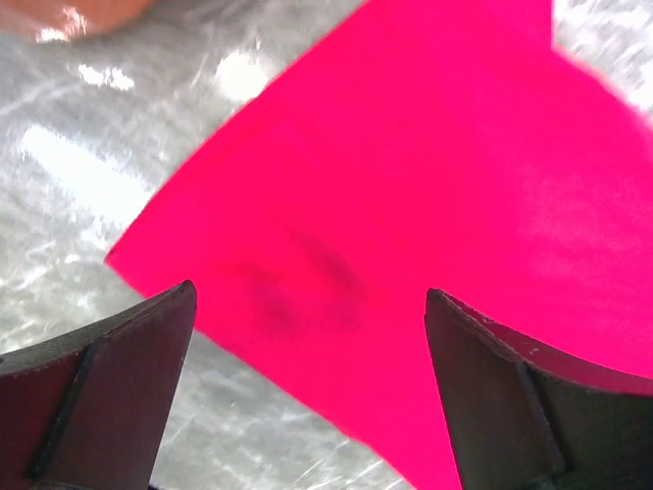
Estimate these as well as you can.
which nearer the spot at pixel column 372, row 406 vs the spot at pixel column 141, row 239 = spot at pixel column 141, row 239
the spot at pixel column 372, row 406 → the spot at pixel column 409, row 175 length (millimetres) = 171
distance from camera to the spot at pixel column 304, row 217 (millimetres) = 248
3D distance between the spot at pixel column 316, row 401 and the spot at pixel column 507, row 35 (millimetres) = 275
